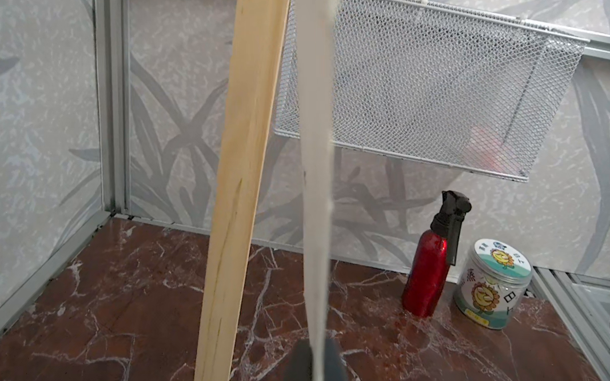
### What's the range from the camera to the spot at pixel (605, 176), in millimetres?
The spot at pixel (605, 176) is at a depth of 616 mm.

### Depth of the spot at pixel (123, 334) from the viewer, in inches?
The distance from the camera to the spot at pixel (123, 334) is 18.0 in.

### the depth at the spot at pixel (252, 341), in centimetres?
The range from the camera to the spot at pixel (252, 341) is 48.0 cm.

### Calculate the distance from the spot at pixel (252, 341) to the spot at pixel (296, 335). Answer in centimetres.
Measured point to point, the spot at pixel (252, 341) and the spot at pixel (296, 335) are 5.5 cm apart.

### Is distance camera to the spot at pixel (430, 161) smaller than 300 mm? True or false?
False

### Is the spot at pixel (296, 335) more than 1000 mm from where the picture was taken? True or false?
False

